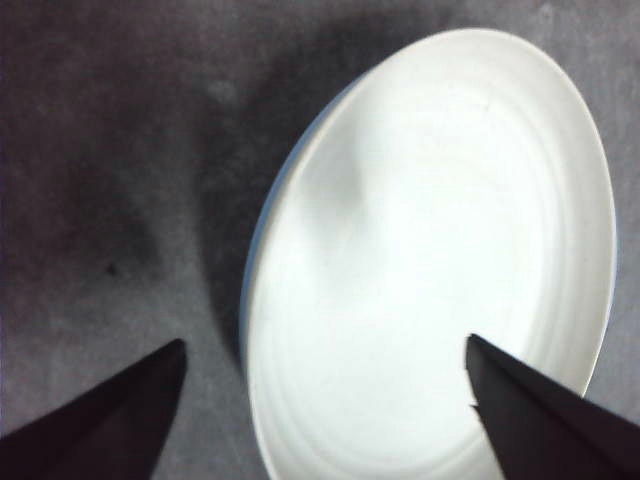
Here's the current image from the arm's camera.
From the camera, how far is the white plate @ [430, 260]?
The white plate @ [430, 260] lies at roughly 7.8 inches from the camera.
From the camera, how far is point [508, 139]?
Point [508, 139] lies at roughly 8.2 inches from the camera.
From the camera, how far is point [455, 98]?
Point [455, 98] lies at roughly 7.2 inches from the camera.
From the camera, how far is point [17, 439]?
Point [17, 439] lies at roughly 3.0 inches from the camera.
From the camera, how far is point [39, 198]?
Point [39, 198] lies at roughly 5.3 inches from the camera.
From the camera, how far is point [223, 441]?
Point [223, 441] lies at roughly 6.8 inches from the camera.
